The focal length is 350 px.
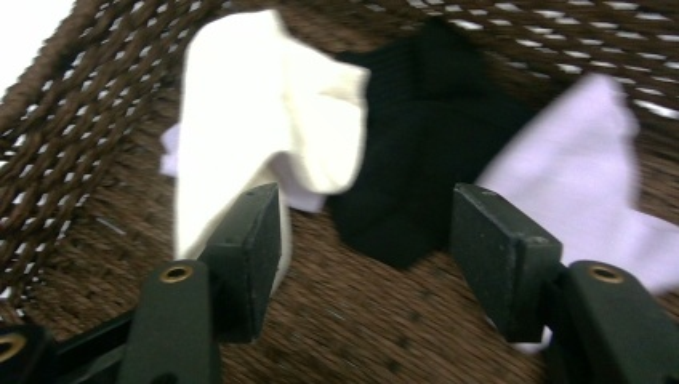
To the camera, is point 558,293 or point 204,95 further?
point 204,95

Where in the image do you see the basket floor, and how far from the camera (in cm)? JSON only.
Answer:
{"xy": [353, 320], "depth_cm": 17.1}

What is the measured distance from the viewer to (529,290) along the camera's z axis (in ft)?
0.235

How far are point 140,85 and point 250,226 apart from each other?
0.160 meters

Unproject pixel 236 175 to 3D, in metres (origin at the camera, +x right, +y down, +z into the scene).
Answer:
(-0.039, -0.006, 0.133)

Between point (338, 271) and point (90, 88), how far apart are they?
0.152 m

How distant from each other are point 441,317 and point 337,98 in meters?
0.117

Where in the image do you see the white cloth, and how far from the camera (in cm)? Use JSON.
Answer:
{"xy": [258, 120], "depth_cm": 14.1}

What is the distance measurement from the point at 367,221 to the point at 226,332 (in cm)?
10.6

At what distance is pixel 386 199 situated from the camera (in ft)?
0.556

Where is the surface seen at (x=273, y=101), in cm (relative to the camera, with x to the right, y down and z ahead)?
(-2.8, -3.9, 15.1)

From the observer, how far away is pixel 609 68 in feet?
0.546

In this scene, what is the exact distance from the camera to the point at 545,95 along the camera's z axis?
186 millimetres

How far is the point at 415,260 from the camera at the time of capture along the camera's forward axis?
17.3 cm

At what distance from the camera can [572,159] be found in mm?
145

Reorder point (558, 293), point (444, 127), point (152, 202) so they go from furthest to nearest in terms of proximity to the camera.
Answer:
point (152, 202) > point (444, 127) > point (558, 293)

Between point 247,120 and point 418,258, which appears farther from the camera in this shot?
point 418,258

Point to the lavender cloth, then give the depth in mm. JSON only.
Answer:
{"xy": [578, 160], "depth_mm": 145}

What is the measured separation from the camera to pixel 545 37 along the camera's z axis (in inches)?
6.74

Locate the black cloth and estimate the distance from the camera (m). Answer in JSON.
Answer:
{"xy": [417, 144], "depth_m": 0.165}

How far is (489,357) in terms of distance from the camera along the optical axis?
0.160 m
